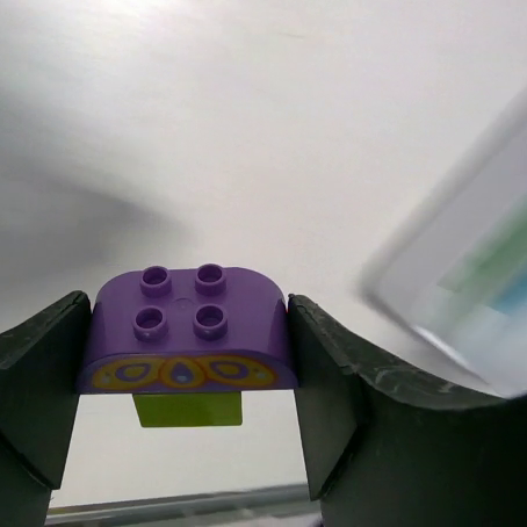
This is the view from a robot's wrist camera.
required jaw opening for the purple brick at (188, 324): 0.035 metres
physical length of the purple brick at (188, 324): 0.054 metres
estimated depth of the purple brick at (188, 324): 0.122 metres
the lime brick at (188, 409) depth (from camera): 0.136 metres
